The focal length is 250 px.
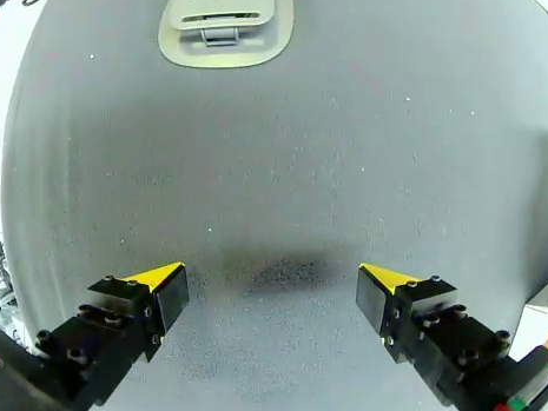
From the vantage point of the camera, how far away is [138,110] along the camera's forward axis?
0.12 metres

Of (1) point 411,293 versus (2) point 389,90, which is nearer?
(1) point 411,293

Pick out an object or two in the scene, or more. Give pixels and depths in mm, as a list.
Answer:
- metal phone stand (223, 11): 98 mm

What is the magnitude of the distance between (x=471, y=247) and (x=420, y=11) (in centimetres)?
18.1

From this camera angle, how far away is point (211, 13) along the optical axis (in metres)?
0.10

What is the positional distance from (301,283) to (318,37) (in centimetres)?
14.0

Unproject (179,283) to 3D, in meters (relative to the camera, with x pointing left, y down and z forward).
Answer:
(0.041, 0.035, 0.100)

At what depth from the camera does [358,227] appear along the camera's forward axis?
127mm

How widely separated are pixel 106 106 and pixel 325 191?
5.37 inches

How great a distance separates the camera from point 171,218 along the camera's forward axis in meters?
0.12

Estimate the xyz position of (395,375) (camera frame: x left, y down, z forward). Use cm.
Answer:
(-8.8, 12.8, 13.6)

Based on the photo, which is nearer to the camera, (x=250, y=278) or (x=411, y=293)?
(x=411, y=293)

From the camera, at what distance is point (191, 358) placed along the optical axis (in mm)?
127

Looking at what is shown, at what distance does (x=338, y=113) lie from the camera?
0.12 meters

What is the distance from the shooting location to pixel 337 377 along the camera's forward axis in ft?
0.44

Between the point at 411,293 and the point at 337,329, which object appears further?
the point at 337,329

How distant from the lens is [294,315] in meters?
0.13

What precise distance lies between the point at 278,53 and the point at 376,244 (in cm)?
11.9
